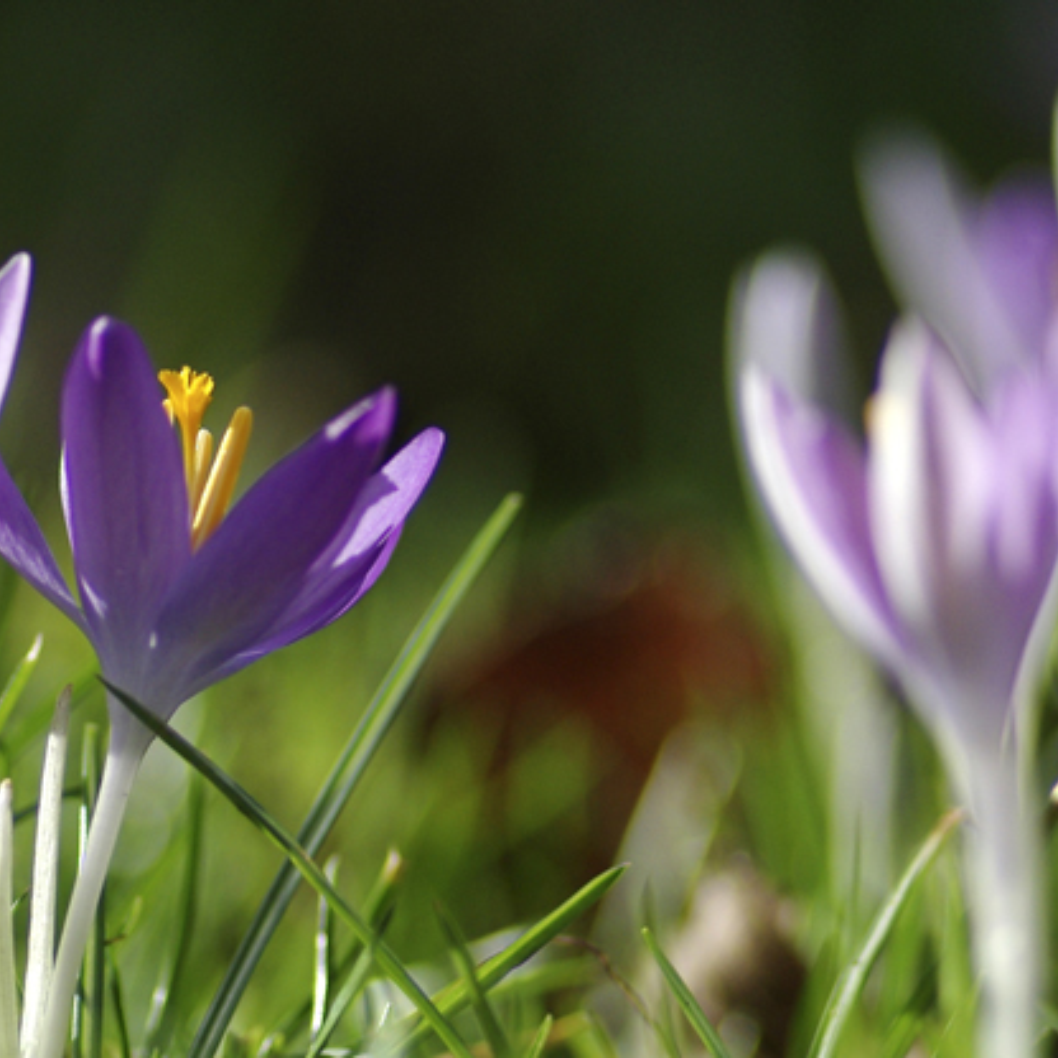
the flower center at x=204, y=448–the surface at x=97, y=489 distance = 20 millimetres.
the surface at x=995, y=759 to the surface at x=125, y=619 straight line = 85 millimetres.
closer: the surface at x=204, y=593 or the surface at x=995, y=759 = The surface at x=204, y=593.
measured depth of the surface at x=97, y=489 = 179 millimetres.
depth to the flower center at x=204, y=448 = 199 millimetres.
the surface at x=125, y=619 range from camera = 187 millimetres.
